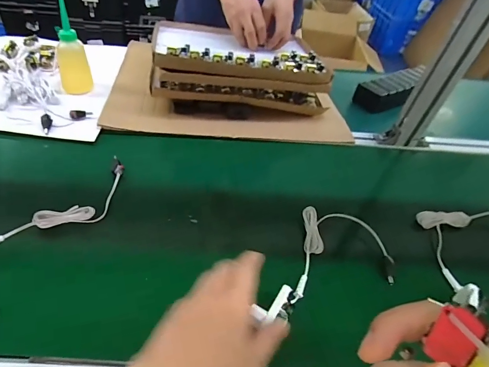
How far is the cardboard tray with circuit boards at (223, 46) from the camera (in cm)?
69.9
